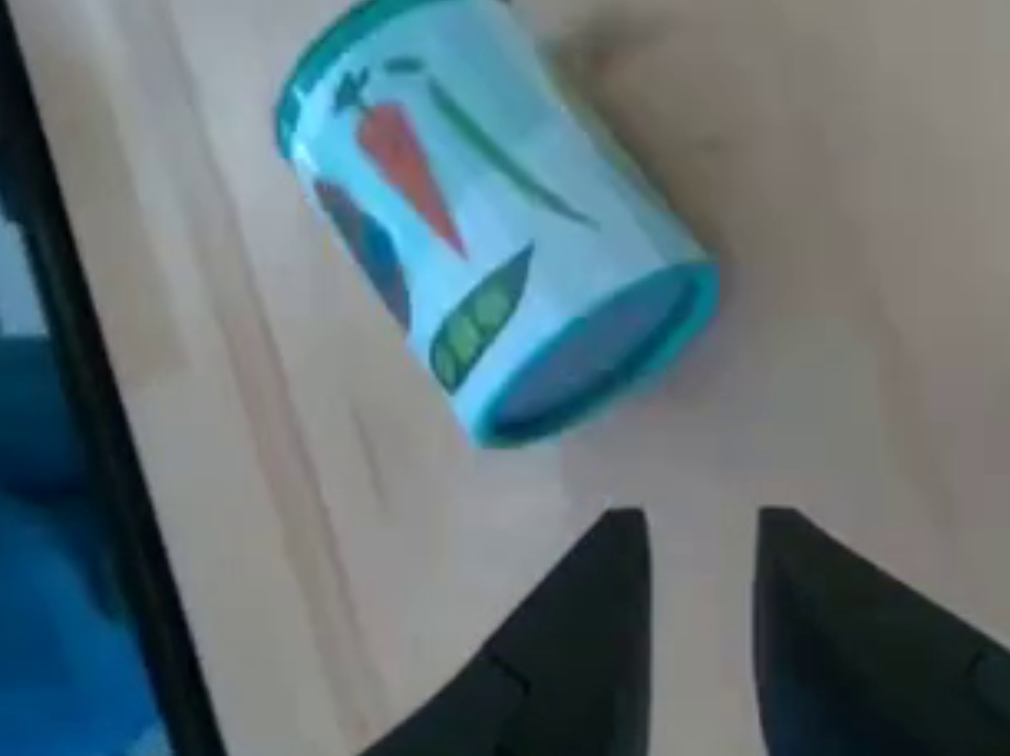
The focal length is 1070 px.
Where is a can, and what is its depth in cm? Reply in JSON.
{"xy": [529, 255], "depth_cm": 20.4}
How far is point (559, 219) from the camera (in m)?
0.21
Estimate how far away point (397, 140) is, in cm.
21.1
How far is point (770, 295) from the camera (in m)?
0.24
